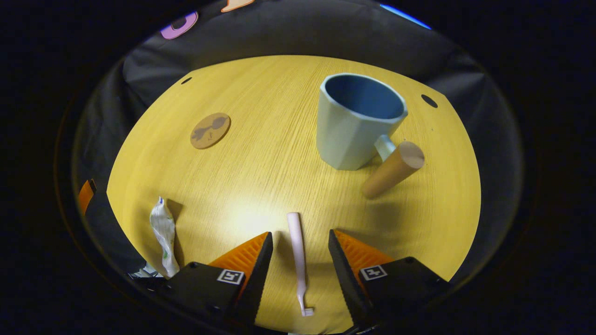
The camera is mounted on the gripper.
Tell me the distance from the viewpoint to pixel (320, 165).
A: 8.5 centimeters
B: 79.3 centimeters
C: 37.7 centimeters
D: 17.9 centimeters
D
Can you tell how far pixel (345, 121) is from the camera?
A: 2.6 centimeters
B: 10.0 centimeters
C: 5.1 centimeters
B
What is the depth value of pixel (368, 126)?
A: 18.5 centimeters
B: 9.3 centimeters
B
